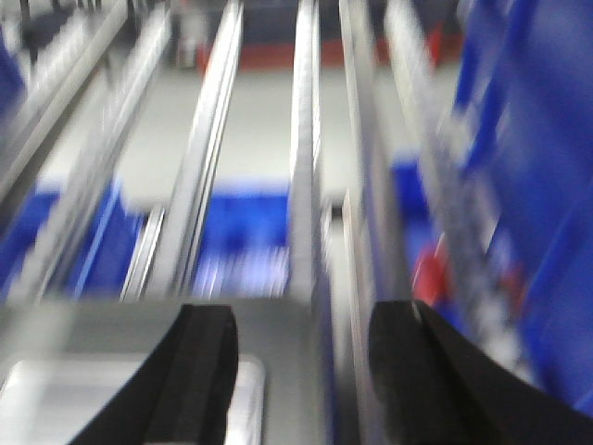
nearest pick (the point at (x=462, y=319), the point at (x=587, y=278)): the point at (x=587, y=278)
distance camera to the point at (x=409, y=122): 61.4 cm
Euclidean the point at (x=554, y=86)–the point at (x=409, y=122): 29.1 cm
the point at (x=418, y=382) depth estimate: 8.5 cm
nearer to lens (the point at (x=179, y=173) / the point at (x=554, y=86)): the point at (x=554, y=86)
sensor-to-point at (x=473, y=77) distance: 52.7 cm
